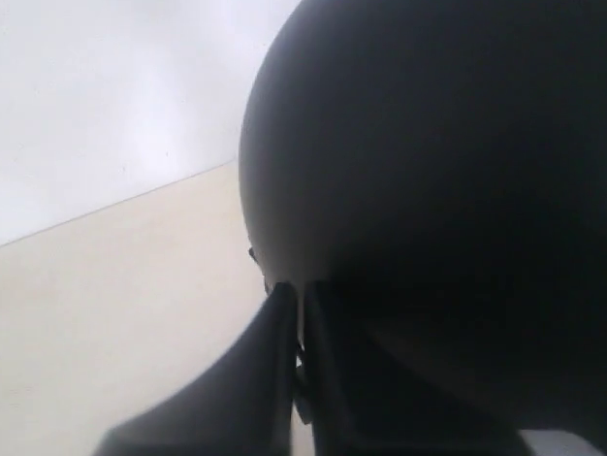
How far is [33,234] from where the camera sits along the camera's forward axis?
590 mm

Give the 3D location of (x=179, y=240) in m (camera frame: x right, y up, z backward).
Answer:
(-0.144, -0.014, -0.557)

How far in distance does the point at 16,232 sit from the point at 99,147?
0.494 ft

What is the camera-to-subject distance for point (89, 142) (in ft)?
1.78

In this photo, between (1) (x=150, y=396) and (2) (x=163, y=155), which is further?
(2) (x=163, y=155)

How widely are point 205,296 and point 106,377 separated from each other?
0.12 meters

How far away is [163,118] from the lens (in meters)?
0.56

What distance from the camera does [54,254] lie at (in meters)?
0.56

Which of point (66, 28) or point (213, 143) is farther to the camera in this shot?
point (213, 143)

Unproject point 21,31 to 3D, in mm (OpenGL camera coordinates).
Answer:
(-262, 183, -440)

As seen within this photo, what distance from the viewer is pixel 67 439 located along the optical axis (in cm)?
42.5

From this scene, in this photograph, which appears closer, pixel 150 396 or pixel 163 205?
pixel 150 396

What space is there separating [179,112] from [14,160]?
0.18 metres

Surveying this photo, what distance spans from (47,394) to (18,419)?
3.0cm

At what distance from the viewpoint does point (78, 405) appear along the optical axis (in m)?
0.44

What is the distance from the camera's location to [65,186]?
1.867ft

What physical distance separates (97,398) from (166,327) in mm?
84

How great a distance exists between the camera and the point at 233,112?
59.6 centimetres

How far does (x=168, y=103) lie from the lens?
1.806 feet

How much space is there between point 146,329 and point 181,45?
11.85 inches

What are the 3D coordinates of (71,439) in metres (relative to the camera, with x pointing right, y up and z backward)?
(-0.200, -0.182, -0.424)
